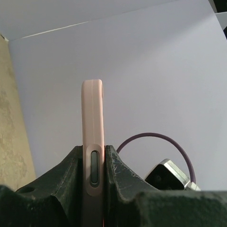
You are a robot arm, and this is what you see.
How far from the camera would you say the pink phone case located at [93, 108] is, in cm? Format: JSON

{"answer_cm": 11.2}

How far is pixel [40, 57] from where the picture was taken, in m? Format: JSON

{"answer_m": 0.851}

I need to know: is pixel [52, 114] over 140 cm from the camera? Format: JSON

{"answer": false}

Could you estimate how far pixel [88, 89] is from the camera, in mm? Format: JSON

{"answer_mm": 114}

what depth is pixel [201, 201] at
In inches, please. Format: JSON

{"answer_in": 1.3}

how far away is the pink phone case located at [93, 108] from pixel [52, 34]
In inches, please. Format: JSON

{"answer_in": 34.3}

